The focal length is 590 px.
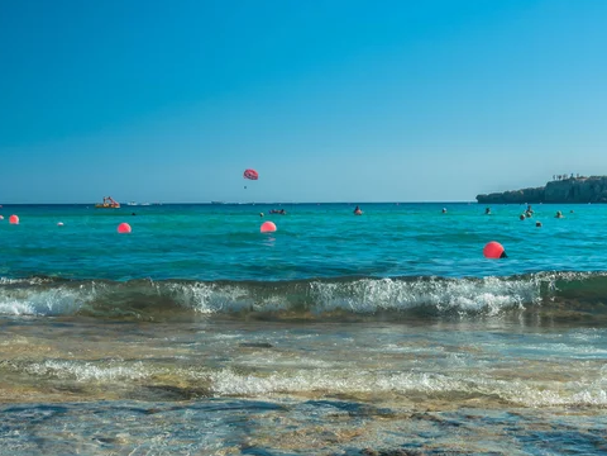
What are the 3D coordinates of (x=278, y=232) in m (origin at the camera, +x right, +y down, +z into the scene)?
(-1.58, 0.29, 38.03)

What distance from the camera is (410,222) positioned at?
52024mm

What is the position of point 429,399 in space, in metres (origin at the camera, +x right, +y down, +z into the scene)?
(1.22, 1.66, 5.69)

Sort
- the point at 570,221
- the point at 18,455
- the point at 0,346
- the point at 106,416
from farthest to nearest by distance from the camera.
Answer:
1. the point at 570,221
2. the point at 0,346
3. the point at 106,416
4. the point at 18,455

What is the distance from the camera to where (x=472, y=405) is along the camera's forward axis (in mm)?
5384

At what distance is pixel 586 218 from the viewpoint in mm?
61851

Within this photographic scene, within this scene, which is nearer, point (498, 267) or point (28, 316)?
point (28, 316)

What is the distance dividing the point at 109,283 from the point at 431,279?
7784 mm

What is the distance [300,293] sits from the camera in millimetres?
13672

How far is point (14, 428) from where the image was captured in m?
4.33

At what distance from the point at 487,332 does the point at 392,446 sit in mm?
6785

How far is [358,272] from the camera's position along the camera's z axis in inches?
669

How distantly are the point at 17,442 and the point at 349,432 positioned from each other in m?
2.27

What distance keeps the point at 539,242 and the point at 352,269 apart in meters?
14.0

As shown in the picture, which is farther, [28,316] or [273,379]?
[28,316]

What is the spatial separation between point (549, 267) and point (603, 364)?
11.5 meters

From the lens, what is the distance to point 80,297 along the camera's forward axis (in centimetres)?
1355

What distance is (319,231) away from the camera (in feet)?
127

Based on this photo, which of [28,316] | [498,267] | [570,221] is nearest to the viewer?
[28,316]

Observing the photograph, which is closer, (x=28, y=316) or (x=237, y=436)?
(x=237, y=436)

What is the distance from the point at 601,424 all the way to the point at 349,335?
5.57m

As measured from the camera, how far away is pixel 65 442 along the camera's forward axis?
158 inches

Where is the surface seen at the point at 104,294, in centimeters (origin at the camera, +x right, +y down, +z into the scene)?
(-461, 154, 1384)
